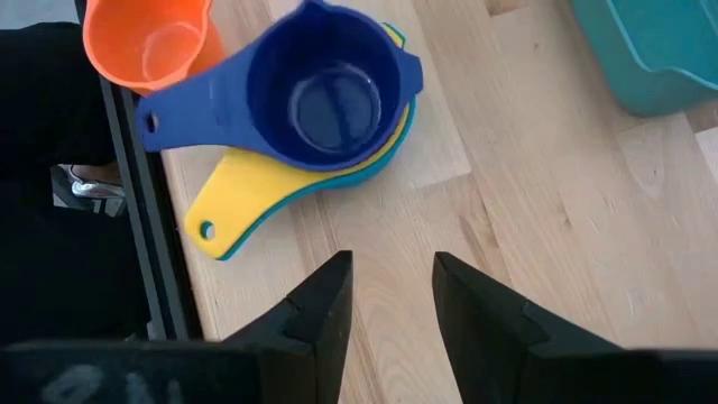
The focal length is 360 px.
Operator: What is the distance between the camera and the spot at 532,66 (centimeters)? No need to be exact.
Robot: roughly 24 centimeters
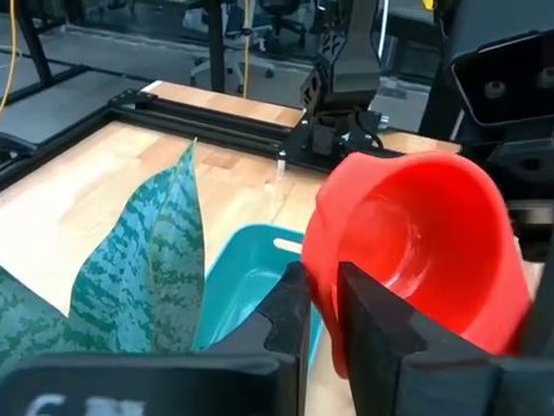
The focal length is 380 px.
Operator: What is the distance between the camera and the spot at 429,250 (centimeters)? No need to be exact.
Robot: roughly 14 centimeters
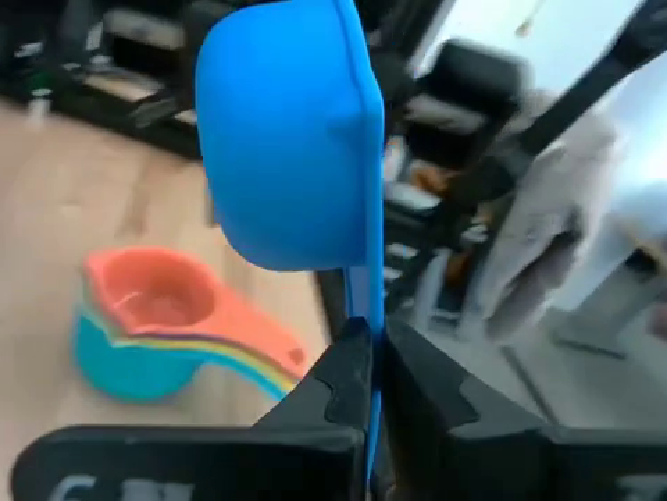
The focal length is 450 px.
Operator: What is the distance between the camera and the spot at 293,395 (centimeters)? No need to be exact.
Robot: roughly 7 centimeters
